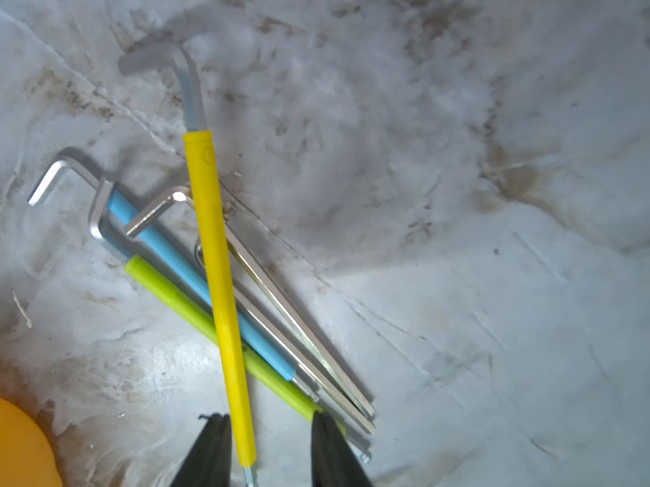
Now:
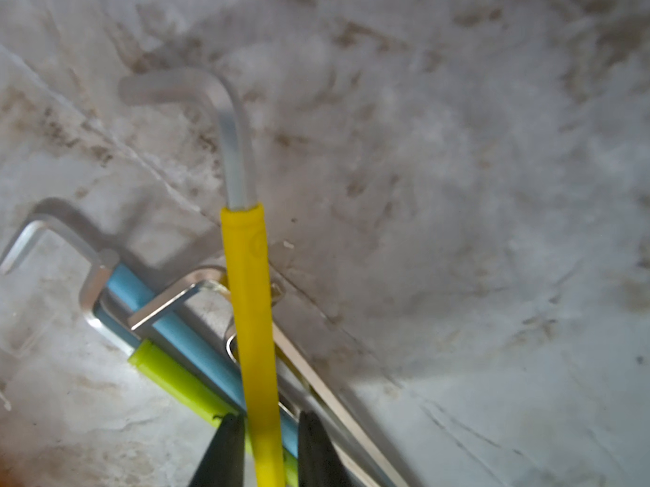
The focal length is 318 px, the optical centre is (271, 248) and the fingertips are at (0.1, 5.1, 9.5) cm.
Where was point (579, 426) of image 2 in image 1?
[464, 311]
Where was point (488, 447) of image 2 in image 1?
[400, 335]
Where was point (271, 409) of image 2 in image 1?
[227, 293]
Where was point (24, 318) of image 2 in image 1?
[45, 244]
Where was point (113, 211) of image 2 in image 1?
[113, 154]
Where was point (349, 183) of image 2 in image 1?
[276, 126]
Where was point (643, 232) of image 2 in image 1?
[477, 152]
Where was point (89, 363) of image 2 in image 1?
[94, 280]
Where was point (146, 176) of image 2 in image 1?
[137, 127]
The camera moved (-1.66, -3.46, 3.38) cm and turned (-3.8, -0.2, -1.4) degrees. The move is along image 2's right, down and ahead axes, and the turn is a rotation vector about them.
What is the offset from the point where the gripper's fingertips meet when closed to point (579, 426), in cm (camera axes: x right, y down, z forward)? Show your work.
In image 1: (464, 311)
Lens distortion: small
With the camera's turn undone = (464, 311) rotated by (3.8, 0.2, 1.4) degrees = (462, 294)
Shift in y = 294 - 426 = -132 px
Pixels from centre = 294 - 248 = 46 px
Depth = (focal length * move down - pixels from centre * move ahead) / shift = (318 * (-3.46) - 46 * 3.38) / (-132) = (-1100.28 - 155.48) / (-132) = -1255.76 / (-132) = 9.5 cm
Right of the camera: about 9.3 cm
Down from the camera: about 5.0 cm
From the fingertips = (right, down, depth) - fingertips = (9.3, 5.0, 9.5) - (0.1, 5.1, 9.5) = (9.2, -0.1, 0.0) cm
Would the fingertips close on that exact spot? no
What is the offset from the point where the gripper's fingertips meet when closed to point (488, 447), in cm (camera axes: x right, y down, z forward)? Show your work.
In image 1: (400, 335)
Lens distortion: small
With the camera's turn undone = (400, 335) rotated by (3.8, 0.2, 1.4) degrees = (397, 316)
Shift in y = 316 - 447 = -131 px
Pixels from centre = 316 - 248 = 68 px
Depth = (focal length * move down - pixels from centre * move ahead) / shift = (318 * (-3.46) - 68 * 3.38) / (-131) = (-1100.28 - 229.84) / (-131) = -1330.12 / (-131) = 10.2 cm
Right of the camera: about 7.0 cm
Down from the camera: about 6.0 cm
From the fingertips = (right, down, depth) - fingertips = (7.0, 6.0, 10.2) - (0.1, 5.1, 9.5) = (6.9, 0.9, 0.7) cm
Would the fingertips close on that exact spot? no
